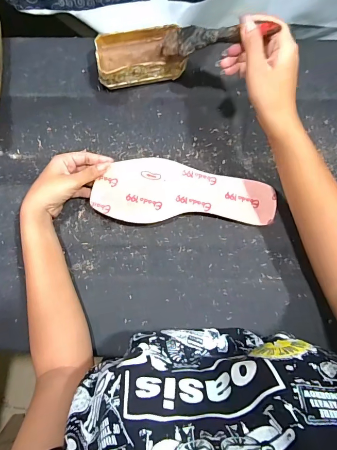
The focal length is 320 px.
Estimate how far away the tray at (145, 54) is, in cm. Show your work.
Edge pixels: (97, 69), (187, 57)
Real size ≈ 13.3 cm
Size in pixels = √((187 − 97)² + (69 − 57)²) = 91 px
Depth = focal length × real size / size in pixels = 320 × 13.3 / 91 = 46.8 cm
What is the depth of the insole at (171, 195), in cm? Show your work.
Edge pixels: (91, 189), (275, 192)
Real size ≈ 24.8 cm
Size in pixels = √((275 − 91)² + (192 − 189)²) = 184 px
Depth = focal length × real size / size in pixels = 320 × 24.8 / 184 = 43.1 cm
